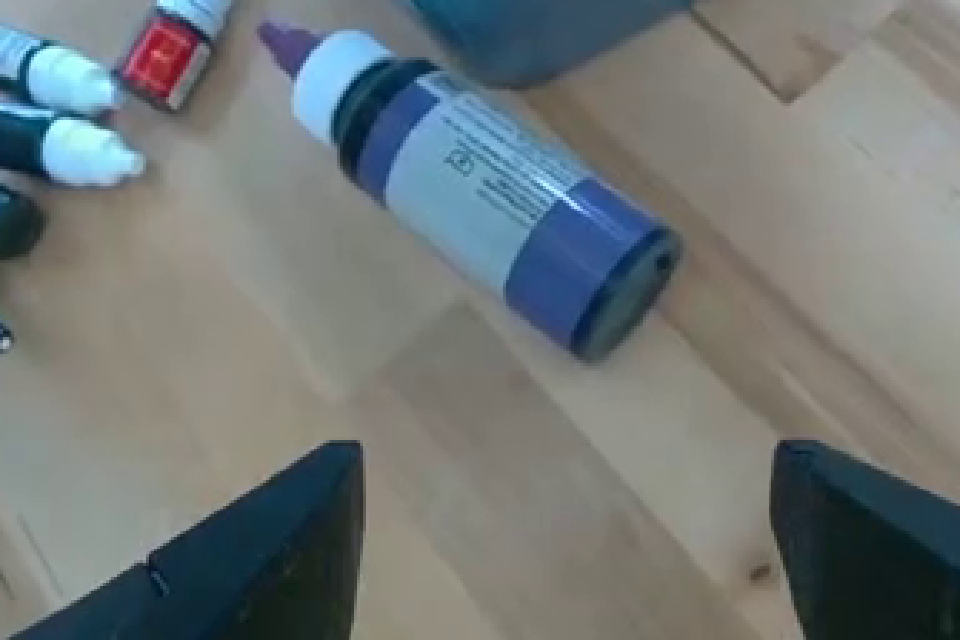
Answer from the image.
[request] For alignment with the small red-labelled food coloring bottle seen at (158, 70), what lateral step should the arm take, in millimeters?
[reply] 104 millimeters left.
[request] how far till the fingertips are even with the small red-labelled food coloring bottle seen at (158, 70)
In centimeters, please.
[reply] About 16.5 centimeters.
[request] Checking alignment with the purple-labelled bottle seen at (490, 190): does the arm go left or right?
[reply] Left.
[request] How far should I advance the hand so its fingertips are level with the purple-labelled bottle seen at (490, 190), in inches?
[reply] About 4.0 inches.
